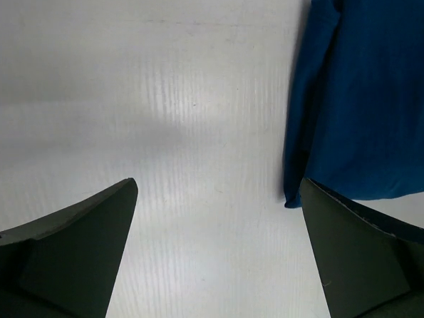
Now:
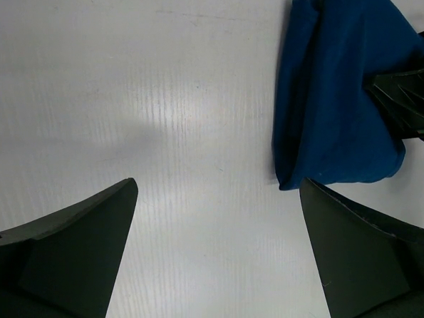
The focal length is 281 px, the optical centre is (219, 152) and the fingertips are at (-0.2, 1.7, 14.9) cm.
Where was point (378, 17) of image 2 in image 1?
[409, 17]
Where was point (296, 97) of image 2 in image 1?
[310, 110]
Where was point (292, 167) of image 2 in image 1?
[299, 181]
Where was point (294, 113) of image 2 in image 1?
[307, 128]
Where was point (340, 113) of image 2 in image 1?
[359, 126]
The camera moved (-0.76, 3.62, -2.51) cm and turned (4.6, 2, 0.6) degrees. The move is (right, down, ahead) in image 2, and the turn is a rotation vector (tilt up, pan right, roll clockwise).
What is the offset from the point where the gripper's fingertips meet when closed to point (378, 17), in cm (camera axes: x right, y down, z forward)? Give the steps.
Same point in image 1: (409, 17)
Lens distortion: small
Corrected for the turn = (409, 17) rotated by (-4.6, -2, -0.6) degrees = (388, 45)
Shift in y = 45 − 17 = 28 px
Pixels from centre = 45 − 152 = -107 px
Depth = (focal length × move down − pixels from centre × move ahead) / shift = (281 × 3.62 − (-107) × (-2.51)) / 28 = (1017.22 − 268.57) / 28 = 748.65 / 28 = 26.7 cm
Right of the camera ≈ 15.2 cm
Down from the camera ≈ -13.1 cm
From the fingertips = (right, down, depth) − fingertips = (15.2, -13.1, 26.7) − (-0.2, 1.7, 14.9) = (15.4, -14.8, 11.8) cm
Between the fingers? no
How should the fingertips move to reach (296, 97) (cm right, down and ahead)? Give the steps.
Same point in image 1: (310, 110)
Lens distortion: small
Corrected for the turn = (310, 110) rotated by (-4.6, -2, -0.6) degrees = (298, 132)
Shift in y = 132 − 97 = 35 px
Pixels from centre = 132 − 152 = -20 px
Depth = (focal length × move down − pixels from centre × move ahead) / shift = (281 × 3.62 − (-20) × (-2.51)) / 35 = (1017.22 − 50.2) / 35 = 967.02 / 35 = 27.6 cm
Right of the camera = (x − centre x) × depth / focal length = (296 − 219) × 27.6 / 281 = 7.6 cm
Down from the camera = (y − centre y) × depth / focal length = (97 − 152) × 27.6 / 281 = -5.4 cm
From the fingertips = (right, down, depth) − fingertips = (7.6, -5.4, 27.6) − (-0.2, 1.7, 14.9) = (7.8, -7.1, 12.7) cm
Between the fingers? no
